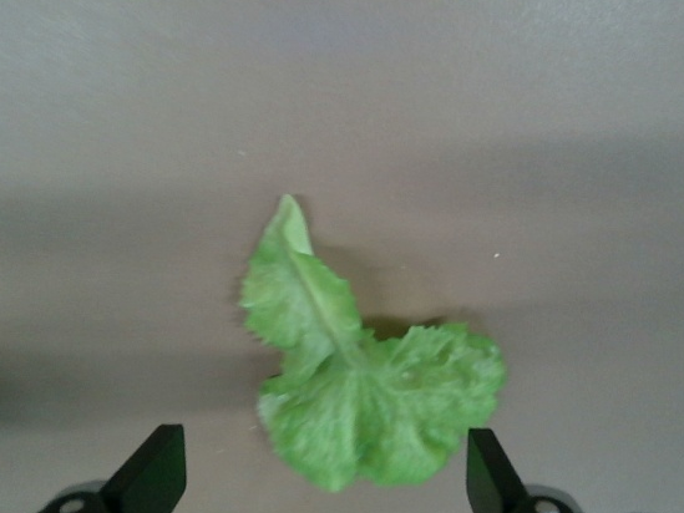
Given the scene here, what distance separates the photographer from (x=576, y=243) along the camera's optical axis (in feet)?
0.77

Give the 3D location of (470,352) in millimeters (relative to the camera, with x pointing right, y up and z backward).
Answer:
(65, -49, -242)

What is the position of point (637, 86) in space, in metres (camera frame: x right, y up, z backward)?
(0.133, 0.077, -0.211)

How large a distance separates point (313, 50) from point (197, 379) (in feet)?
0.56

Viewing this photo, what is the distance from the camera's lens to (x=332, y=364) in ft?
0.78

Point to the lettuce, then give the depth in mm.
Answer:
(360, 394), 246 mm

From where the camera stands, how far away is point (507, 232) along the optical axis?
0.759 feet

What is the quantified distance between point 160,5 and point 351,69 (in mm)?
82

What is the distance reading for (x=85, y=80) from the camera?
0.21 m

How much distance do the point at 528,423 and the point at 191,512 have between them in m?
0.20

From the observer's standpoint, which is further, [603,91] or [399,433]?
[399,433]

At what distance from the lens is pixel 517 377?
25.8cm

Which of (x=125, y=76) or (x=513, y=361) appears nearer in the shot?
(x=125, y=76)

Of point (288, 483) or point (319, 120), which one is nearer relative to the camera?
point (319, 120)

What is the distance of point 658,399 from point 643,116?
0.524 ft

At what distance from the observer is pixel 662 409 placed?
267 mm

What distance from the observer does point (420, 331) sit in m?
0.23

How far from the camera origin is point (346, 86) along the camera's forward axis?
0.689 ft
